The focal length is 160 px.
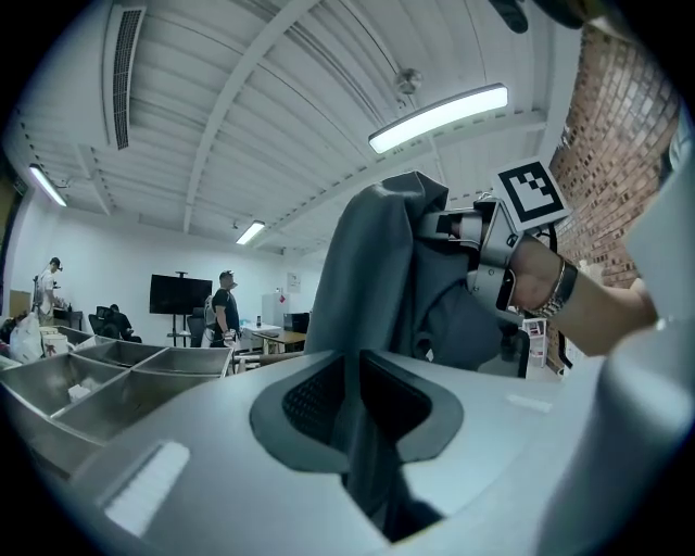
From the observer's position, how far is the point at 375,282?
12.6 cm

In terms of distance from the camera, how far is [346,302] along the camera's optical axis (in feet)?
0.39

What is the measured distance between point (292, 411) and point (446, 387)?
0.07m

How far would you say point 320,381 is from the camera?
7.7cm

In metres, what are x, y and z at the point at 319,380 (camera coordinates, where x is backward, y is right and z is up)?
(-0.076, -0.016, -0.056)

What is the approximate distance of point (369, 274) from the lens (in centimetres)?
12.6

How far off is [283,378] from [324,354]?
3.4 cm

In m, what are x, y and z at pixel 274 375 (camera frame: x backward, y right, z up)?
(-0.065, -0.035, -0.048)

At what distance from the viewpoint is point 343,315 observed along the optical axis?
0.389 ft

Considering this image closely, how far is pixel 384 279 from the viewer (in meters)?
0.13

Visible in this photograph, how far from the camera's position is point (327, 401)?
82 millimetres

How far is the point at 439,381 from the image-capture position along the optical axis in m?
0.06

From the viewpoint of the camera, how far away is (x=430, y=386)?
0.183 ft

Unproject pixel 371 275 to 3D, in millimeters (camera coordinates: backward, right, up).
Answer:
(-126, 17, -2)
